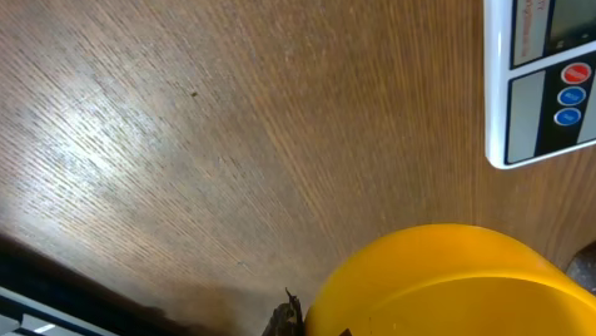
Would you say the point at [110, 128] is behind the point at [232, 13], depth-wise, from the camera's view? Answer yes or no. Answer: Yes.
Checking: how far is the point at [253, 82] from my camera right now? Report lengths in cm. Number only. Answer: 17.5
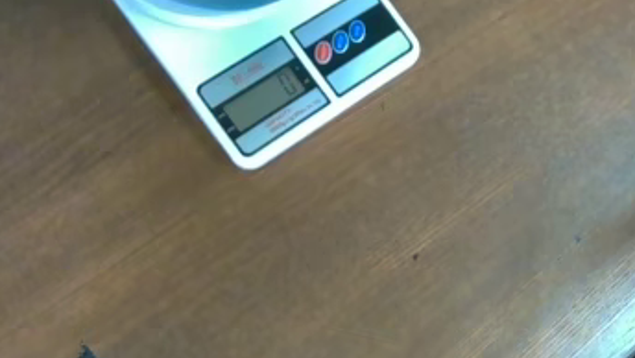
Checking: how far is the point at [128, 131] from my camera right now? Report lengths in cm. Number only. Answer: 40.6
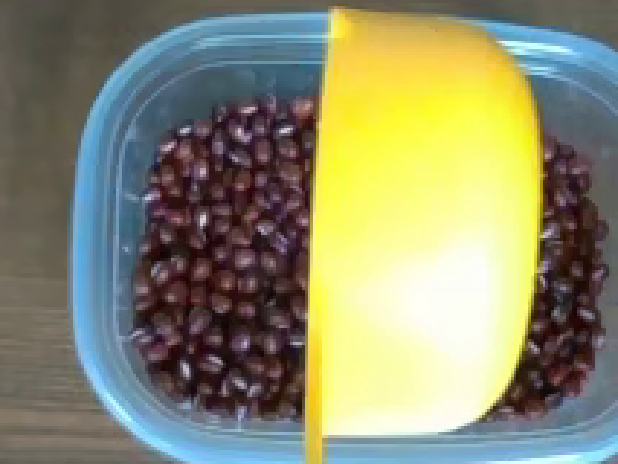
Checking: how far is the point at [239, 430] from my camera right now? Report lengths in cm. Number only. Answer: 23.6
